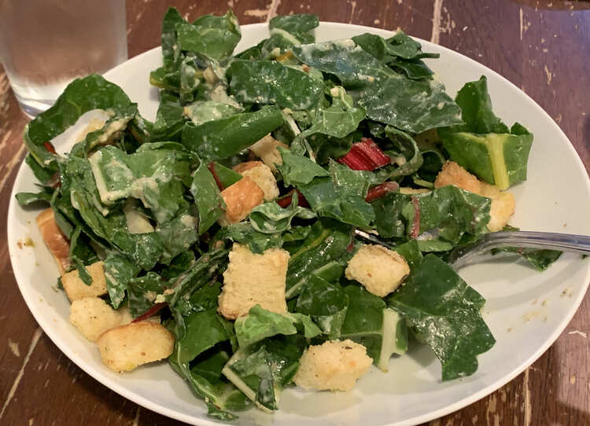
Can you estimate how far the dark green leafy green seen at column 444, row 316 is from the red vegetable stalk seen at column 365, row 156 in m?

0.096 m.

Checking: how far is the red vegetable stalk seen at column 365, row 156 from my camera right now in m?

0.413 m.

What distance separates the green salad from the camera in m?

0.391 m.

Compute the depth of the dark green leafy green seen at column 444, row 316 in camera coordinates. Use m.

0.358 m.

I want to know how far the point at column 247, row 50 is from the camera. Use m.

0.452 m.

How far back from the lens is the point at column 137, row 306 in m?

0.371 m.

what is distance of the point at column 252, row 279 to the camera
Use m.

0.350 m.

